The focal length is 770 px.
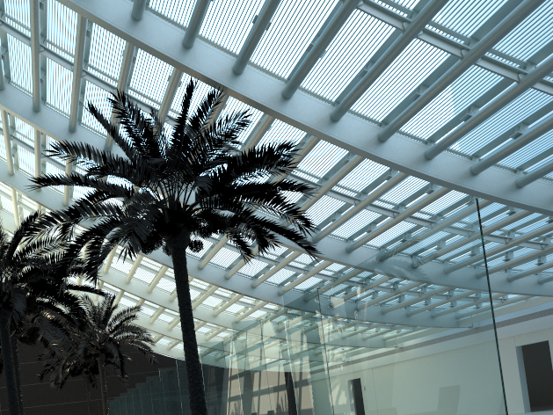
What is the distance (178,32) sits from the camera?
46.3ft

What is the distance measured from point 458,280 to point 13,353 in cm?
1898

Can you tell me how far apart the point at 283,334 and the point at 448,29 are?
499 cm

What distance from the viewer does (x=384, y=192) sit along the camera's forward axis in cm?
1661

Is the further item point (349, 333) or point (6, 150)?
point (6, 150)

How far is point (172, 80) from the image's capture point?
15214 millimetres

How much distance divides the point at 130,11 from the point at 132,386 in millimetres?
31389

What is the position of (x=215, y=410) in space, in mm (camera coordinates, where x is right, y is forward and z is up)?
(-1216, 15176, -4066)

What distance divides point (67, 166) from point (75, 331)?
1049 cm

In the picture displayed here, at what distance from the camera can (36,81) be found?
17761 millimetres

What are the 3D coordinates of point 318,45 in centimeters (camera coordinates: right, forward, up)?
(63, 1270, 241)

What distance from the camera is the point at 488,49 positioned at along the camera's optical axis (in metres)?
11.6

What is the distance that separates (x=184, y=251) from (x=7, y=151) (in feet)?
37.6

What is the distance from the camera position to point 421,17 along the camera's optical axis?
11428mm

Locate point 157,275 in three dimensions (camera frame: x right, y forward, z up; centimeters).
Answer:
(-437, 2829, -245)

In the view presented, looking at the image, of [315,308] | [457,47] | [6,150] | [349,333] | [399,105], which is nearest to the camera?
[349,333]

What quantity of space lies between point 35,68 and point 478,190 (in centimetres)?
958

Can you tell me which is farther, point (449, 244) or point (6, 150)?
point (6, 150)

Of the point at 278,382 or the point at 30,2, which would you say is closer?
the point at 278,382

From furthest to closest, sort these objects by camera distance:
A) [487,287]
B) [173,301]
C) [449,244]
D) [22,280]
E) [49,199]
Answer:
[173,301] → [49,199] → [22,280] → [449,244] → [487,287]

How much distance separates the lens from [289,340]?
10130mm

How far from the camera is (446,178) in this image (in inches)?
586

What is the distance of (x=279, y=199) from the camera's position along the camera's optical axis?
46.1 ft
